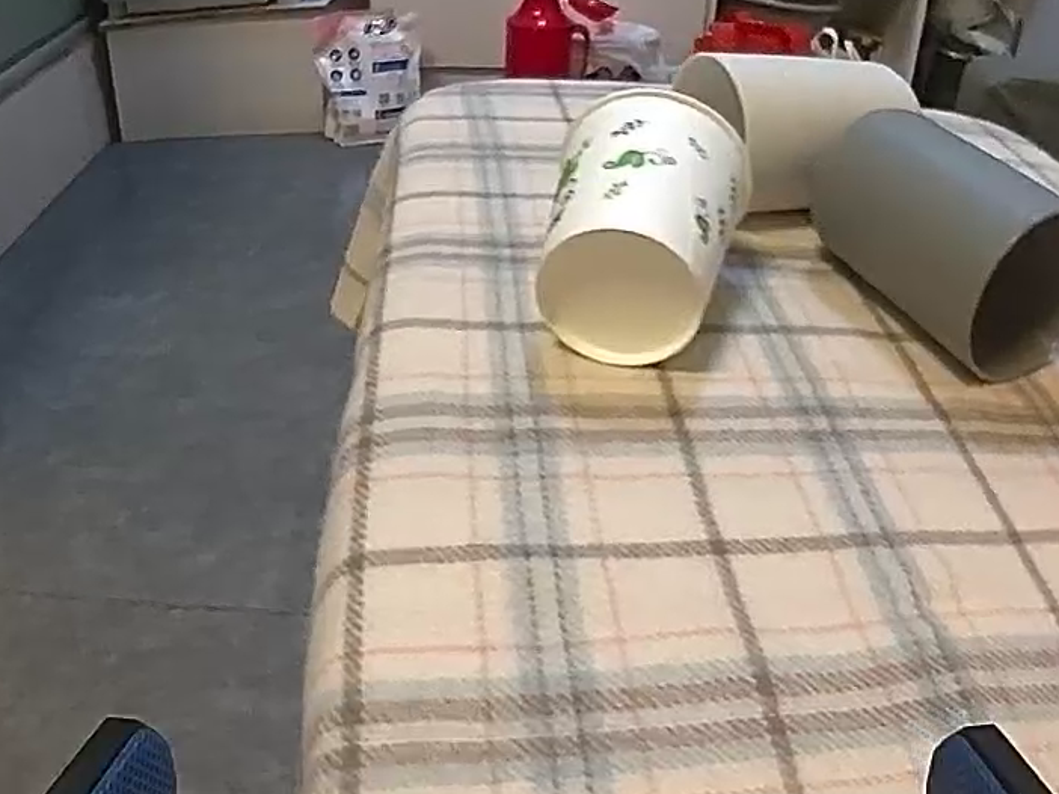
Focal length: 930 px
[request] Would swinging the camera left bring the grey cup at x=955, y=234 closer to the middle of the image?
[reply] No.
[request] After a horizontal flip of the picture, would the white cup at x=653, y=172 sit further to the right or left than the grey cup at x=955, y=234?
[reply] Right.
